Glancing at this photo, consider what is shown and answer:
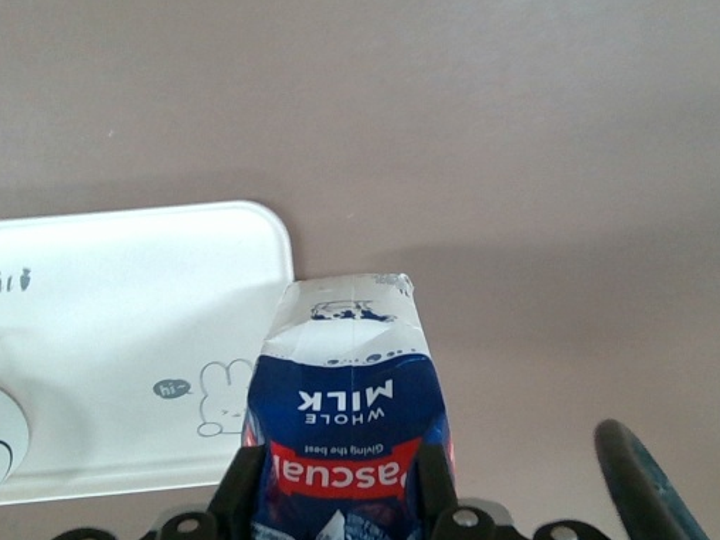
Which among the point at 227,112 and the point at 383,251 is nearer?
the point at 227,112

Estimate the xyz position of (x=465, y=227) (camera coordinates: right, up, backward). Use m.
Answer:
(0.078, 0.031, -0.404)

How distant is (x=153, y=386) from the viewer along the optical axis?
42.0cm

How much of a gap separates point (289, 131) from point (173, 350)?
184mm

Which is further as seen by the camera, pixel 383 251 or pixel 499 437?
pixel 499 437

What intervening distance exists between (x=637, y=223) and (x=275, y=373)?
0.327 meters

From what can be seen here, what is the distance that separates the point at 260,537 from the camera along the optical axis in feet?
0.429

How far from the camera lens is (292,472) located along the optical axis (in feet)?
0.480

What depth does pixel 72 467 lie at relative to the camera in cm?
43.4

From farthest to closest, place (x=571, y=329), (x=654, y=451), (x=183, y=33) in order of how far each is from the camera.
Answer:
(x=654, y=451) → (x=571, y=329) → (x=183, y=33)

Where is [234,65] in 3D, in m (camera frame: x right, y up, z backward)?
(-0.085, 0.138, -0.372)

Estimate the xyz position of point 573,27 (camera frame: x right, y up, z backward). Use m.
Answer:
(0.147, 0.168, -0.373)

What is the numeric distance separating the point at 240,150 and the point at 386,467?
11.33 inches

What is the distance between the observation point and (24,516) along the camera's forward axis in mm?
446

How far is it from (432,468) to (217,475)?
34.5cm

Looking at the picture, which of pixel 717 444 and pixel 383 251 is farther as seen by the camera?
pixel 717 444

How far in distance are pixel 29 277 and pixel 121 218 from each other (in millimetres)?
81

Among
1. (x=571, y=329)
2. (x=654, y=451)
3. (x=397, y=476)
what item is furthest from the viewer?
(x=654, y=451)

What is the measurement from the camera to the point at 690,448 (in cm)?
45.5

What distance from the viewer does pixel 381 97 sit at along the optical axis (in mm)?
380

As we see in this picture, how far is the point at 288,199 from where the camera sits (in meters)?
0.395

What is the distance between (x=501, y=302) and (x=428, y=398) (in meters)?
0.254

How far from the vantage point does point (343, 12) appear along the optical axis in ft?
1.202
